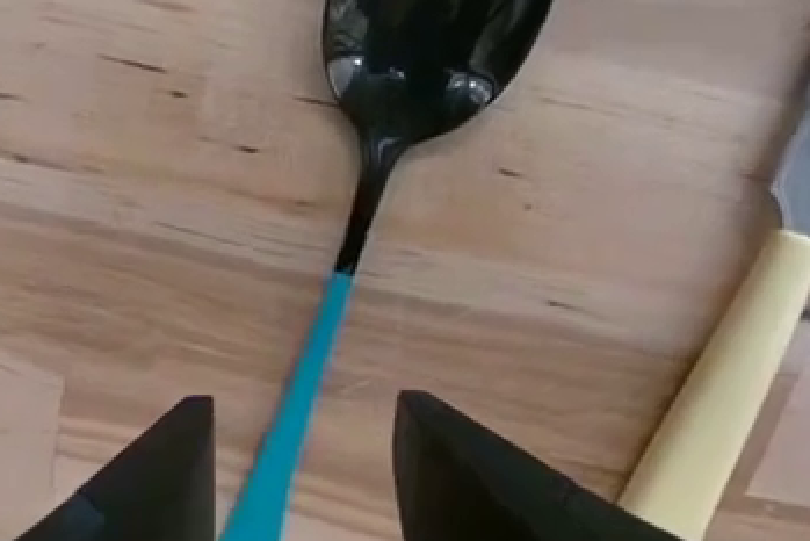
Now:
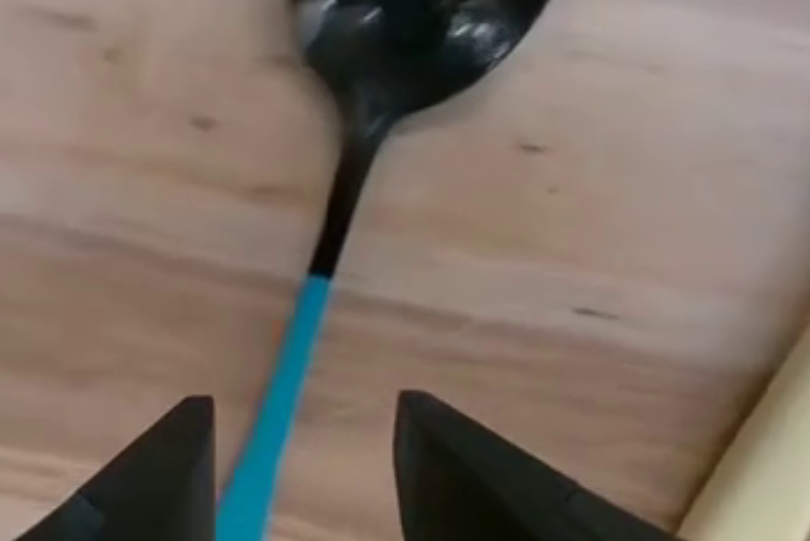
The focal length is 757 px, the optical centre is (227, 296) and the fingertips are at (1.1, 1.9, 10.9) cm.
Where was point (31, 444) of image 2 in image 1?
[97, 415]
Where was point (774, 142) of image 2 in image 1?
[696, 170]
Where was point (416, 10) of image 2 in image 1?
[423, 67]
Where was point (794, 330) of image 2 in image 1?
[714, 319]
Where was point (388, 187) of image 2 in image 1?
[398, 202]
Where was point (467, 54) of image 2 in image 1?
[462, 102]
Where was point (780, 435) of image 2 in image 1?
[706, 407]
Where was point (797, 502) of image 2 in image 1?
[720, 462]
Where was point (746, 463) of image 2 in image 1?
[680, 429]
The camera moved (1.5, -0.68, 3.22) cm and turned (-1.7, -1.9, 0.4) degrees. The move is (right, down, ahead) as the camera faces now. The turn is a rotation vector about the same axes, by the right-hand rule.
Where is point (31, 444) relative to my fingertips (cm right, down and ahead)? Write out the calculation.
Same point in image 1: (97, 415)
Lens distortion: small
Without the rotation = (97, 415) rotated by (1.7, 1.9, -0.4) degrees = (124, 392)
Disparity in x = 124 - 31 = 93 px
Pixels from centre = 124 - 227 = -103 px
Depth = (focal length * move right - pixels from centre * move ahead) / disparity = (757 * 1.5 - (-103) * 3.22) / 93 = (1135.5 - (-331.66)) / 93 = 1467.16 / 93 = 15.8 cm
Right of the camera = (x - centre x) * depth / focal length = (31 - 227) * 15.8 / 757 = -4.1 cm
Down from the camera = (y - centre y) * depth / focal length = (444 - 296) * 15.8 / 757 = 3.1 cm
From the fingertips = (right, down, depth) - fingertips = (-4.1, 3.1, 15.8) - (1.1, 1.9, 10.9) = (-5.2, 1.2, 4.9) cm
Between the fingers? no
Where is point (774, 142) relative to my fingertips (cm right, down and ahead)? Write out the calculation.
Same point in image 1: (696, 170)
Lens distortion: small
Without the rotation = (696, 170) rotated by (1.7, 1.9, -0.4) degrees = (733, 140)
Disparity in x = 733 - 774 = -41 px
Pixels from centre = 733 - 227 = 506 px
Depth = (focal length * move right - pixels from centre * move ahead) / disparity = (757 * 1.5 - 506 * 3.22) / (-41) = (1135.5 - 1629.32) / (-41) = -493.82 / (-41) = 12.0 cm
Right of the camera = (x - centre x) * depth / focal length = (774 - 227) * 12.0 / 757 = 8.7 cm
Down from the camera = (y - centre y) * depth / focal length = (142 - 296) * 12.0 / 757 = -2.4 cm
From the fingertips = (right, down, depth) - fingertips = (8.7, -2.4, 12.0) - (1.1, 1.9, 10.9) = (7.6, -4.3, 1.1) cm
Between the fingers? no
